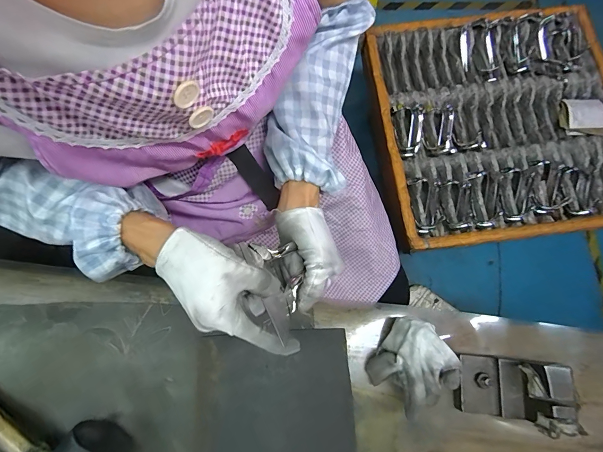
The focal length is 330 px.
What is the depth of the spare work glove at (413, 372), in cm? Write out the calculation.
Edges: (391, 324), (457, 387)
Actual span ≈ 10.2 cm
Span in the image = √((457 - 391)² + (387 - 324)²) = 91 px
Depth = focal length × actual span / span in the image = 330 × 10.2 / 91 = 37.0 cm
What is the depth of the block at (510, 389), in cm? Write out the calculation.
Edges: (453, 392), (578, 407)
Actual span ≈ 13.8 cm
Span in the image = √((578 - 453)² + (407 - 392)²) = 126 px
Depth = focal length × actual span / span in the image = 330 × 13.8 / 126 = 36.1 cm
